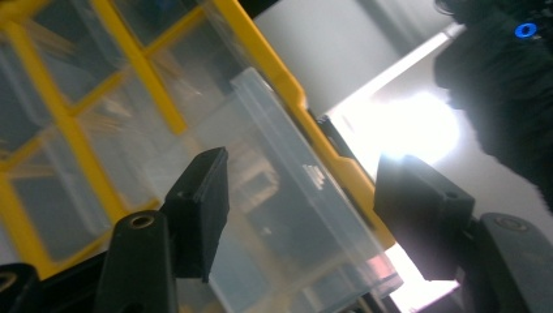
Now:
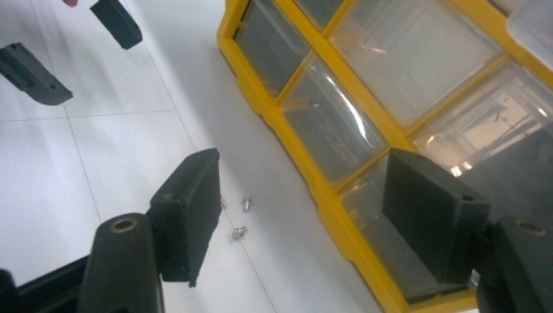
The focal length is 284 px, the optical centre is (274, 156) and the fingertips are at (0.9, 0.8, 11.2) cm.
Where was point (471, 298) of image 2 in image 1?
out of view
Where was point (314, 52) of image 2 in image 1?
[59, 131]
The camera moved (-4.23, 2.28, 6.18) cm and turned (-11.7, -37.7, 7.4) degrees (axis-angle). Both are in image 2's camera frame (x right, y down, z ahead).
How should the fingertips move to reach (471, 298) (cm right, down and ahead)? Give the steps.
Same point in image 1: out of view, so can't triangulate
Depth by eye ≈ 20.0 cm
Right of the camera ≈ 14.0 cm
Down from the camera ≈ 10.1 cm
Offset = (right, down, depth) - fingertips = (14.0, 10.1, 20.0) - (0.9, 0.8, 11.2) = (13.1, 9.3, 8.8) cm
Would closing now pinch that exact spot? no
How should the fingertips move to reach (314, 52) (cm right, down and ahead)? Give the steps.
Same point in image 1: (59, 131)
Lens distortion: small
Without the rotation = (59, 131) rotated by (11.7, 37.7, -7.4) degrees = (270, 93)
Parallax in x = 270 - 314 = -44 px
Pixels from centre = 270 - 274 = -4 px
Depth = (focal length * move right - pixels from centre * move ahead) / parallax = (284 * (-4.23) - (-4) * 6.18) / (-44) = (-1201.32 - (-24.72)) / (-44) = -1176.6 / (-44) = 26.7 cm
Right of the camera = (x - centre x) * depth / focal length = (314 - 274) * 26.7 / 284 = 3.8 cm
Down from the camera = (y - centre y) * depth / focal length = (52 - 156) * 26.7 / 284 = -9.8 cm
Offset = (right, down, depth) - fingertips = (3.8, -9.8, 26.7) - (0.9, 0.8, 11.2) = (2.9, -10.6, 15.5) cm
Would closing now pinch that exact spot? no
